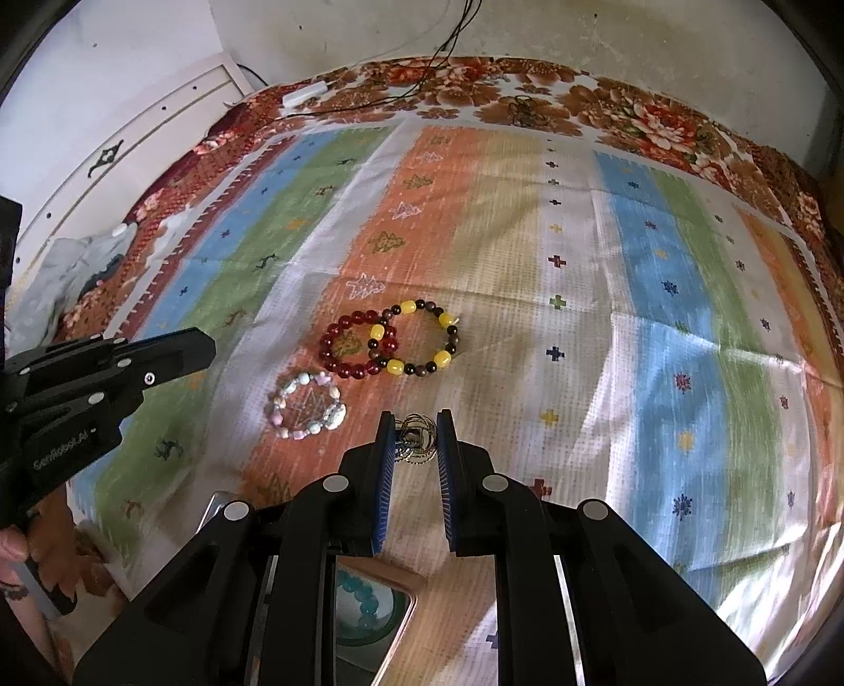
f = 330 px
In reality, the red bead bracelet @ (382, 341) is 0.07m wide.
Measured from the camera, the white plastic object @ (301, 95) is 0.70m away.
